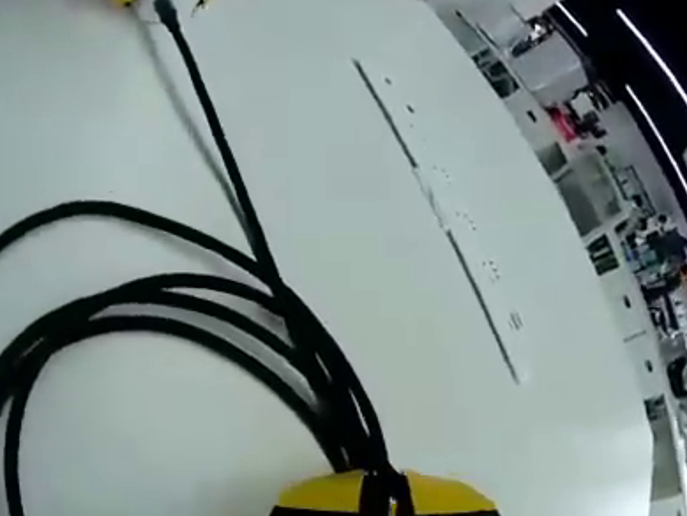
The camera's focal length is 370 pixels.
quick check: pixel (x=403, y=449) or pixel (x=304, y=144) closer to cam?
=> pixel (x=403, y=449)
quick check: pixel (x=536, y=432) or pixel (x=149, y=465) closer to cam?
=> pixel (x=149, y=465)
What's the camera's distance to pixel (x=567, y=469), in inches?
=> roughly 9 in
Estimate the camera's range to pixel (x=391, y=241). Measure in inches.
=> roughly 8 in
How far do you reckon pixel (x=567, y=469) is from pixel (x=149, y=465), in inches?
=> roughly 12 in
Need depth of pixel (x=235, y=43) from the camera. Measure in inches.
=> roughly 8 in
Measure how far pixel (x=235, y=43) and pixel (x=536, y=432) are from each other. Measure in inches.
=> roughly 14 in
